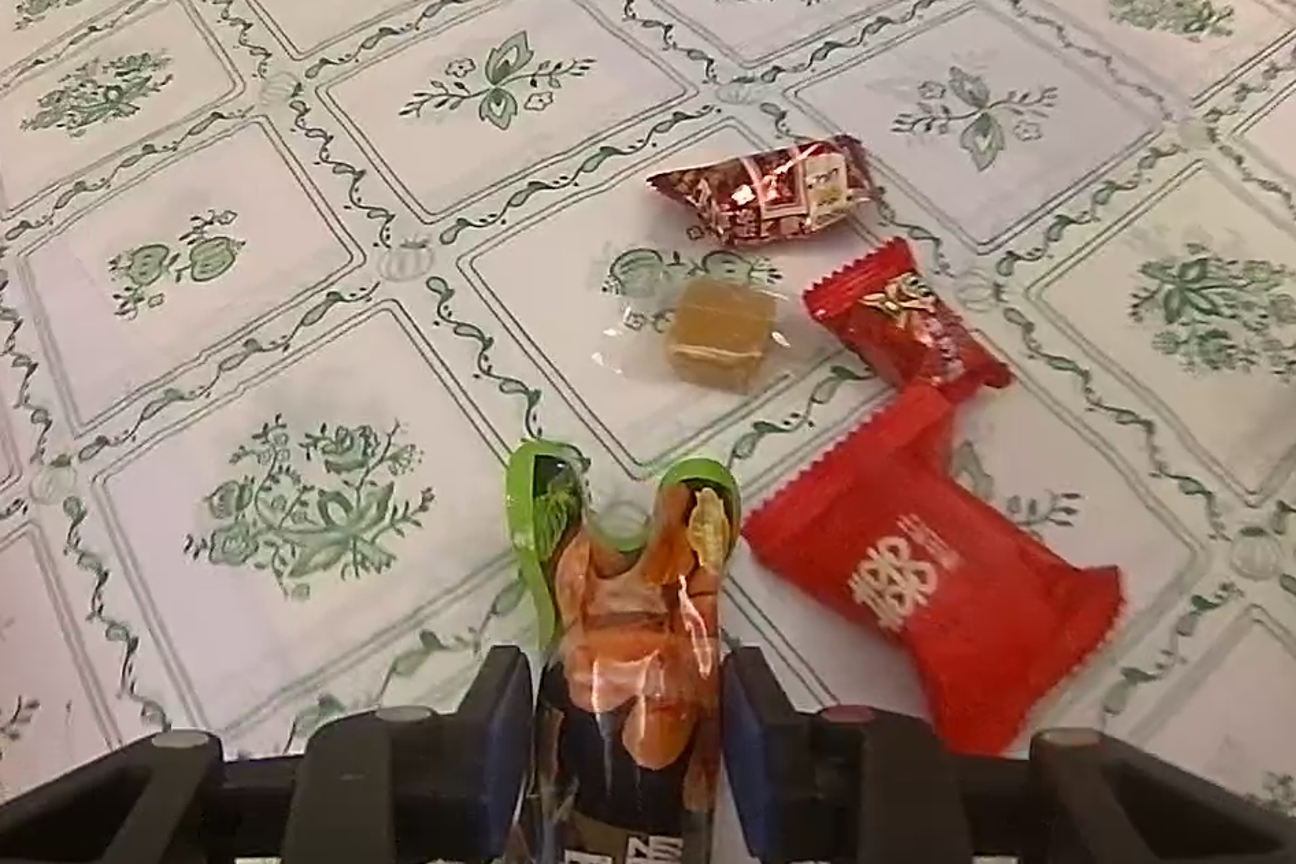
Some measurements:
**Depth estimate for the black-and-green sausage pack, please. (Unit: centimeters) Roughly is fine. Format: JSON**
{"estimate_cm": 14}

**Looking at the picture, what's the actual width of the dark red candy at [766, 186], in centimeters? Roughly is fine. Format: JSON**
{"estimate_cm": 2}

**Between the floral tablecloth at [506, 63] and the small red candy at [910, 337], which is further from where the shot was taken? Format: JSON**
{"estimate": "floral tablecloth"}

**Give the depth of the big red packet relative to the camera. (Unit: centimeters) Roughly is fine. Format: JSON**
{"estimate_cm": 16}

**What's the span of the dark red candy at [766, 186] along its longest direction, in centimeters? Roughly is fine. Format: JSON**
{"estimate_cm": 4}

